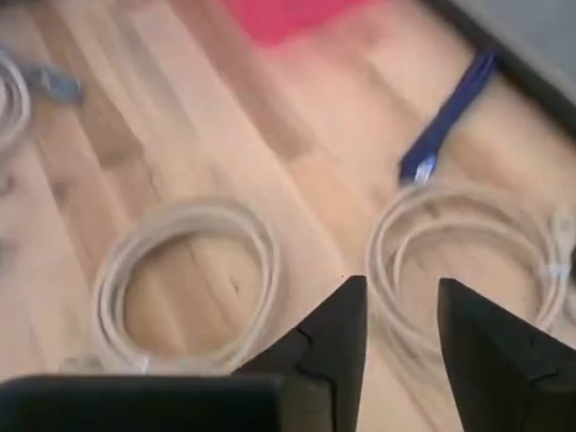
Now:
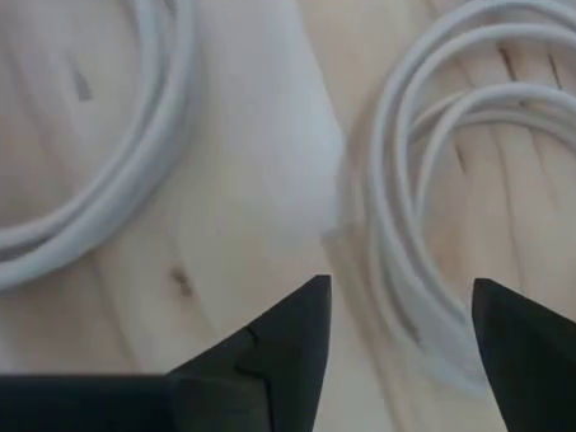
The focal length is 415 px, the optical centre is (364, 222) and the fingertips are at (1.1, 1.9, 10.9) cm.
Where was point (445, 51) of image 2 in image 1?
[395, 214]
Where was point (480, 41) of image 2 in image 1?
[413, 205]
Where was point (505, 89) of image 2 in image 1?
[433, 224]
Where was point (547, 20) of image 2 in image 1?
[444, 187]
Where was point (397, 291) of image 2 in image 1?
[401, 337]
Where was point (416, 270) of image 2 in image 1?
[406, 325]
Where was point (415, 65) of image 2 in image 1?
[379, 226]
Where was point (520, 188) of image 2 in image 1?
[459, 270]
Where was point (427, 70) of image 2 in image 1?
[387, 226]
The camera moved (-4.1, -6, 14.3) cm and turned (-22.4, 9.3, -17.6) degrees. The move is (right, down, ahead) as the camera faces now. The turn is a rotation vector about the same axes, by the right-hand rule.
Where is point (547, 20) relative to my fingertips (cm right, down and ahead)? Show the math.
Same point in image 1: (444, 187)
Lens distortion: small
With the camera's turn undone = (444, 187) rotated by (22.4, -9.3, 17.6) degrees = (414, 33)
Shift in x = 414 - 547 = -133 px
Pixels from centre = 414 - 364 = 50 px
Depth = (focal length * move right - pixels from centre * move ahead) / shift = (415 * (-4.1) - 50 * 14.3) / (-133) = (-1701.5 - 715) / (-133) = -2416.5 / (-133) = 18.2 cm
Right of the camera = (x - centre x) * depth / focal length = (547 - 364) * 18.2 / 415 = 8.0 cm
Down from the camera = (y - centre y) * depth / focal length = (20 - 222) * 18.2 / 415 = -8.9 cm
Offset = (right, down, depth) - fingertips = (8.0, -8.9, 18.2) - (1.1, 1.9, 10.9) = (6.9, -10.8, 7.3) cm
Is that point where the fingertips would close? no
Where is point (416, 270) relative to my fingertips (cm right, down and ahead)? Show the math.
Same point in image 1: (406, 325)
Lens distortion: small
With the camera's turn undone = (406, 325) rotated by (22.4, -9.3, 17.6) degrees = (331, 160)
Shift in y = 160 - 270 = -110 px
Pixels from centre = 160 - 222 = -62 px
Depth = (focal length * move down - pixels from centre * move ahead) / shift = (415 * (-6) - (-62) * 14.3) / (-110) = (-2490 - (-886.6)) / (-110) = -1603.4 / (-110) = 14.6 cm
Right of the camera = (x - centre x) * depth / focal length = (416 - 364) * 14.6 / 415 = 1.8 cm
Down from the camera = (y - centre y) * depth / focal length = (270 - 222) * 14.6 / 415 = 1.7 cm
Offset = (right, down, depth) - fingertips = (1.8, 1.7, 14.6) - (1.1, 1.9, 10.9) = (0.7, -0.2, 3.7) cm
Is that point where the fingertips would close? no
